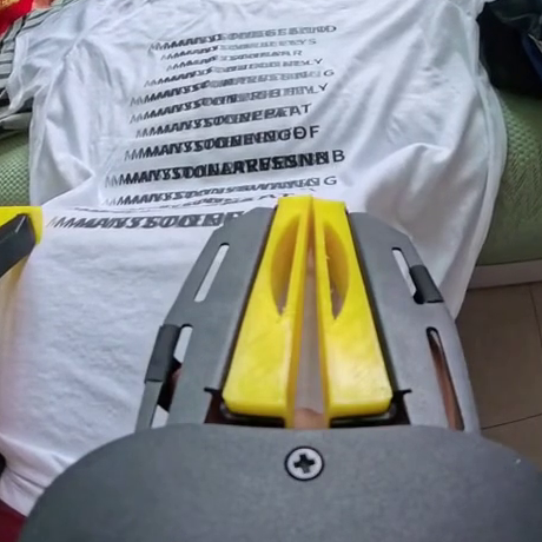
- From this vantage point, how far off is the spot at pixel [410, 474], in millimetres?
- About 47 mm
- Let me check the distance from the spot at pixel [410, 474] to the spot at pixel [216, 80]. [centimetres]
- About 38.3 cm
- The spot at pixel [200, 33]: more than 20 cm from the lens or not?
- Yes
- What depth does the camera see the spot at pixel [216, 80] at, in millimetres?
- About 328 mm
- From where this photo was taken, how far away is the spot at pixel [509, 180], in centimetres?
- About 25.3 cm
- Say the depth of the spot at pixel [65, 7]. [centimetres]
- About 41.2 cm
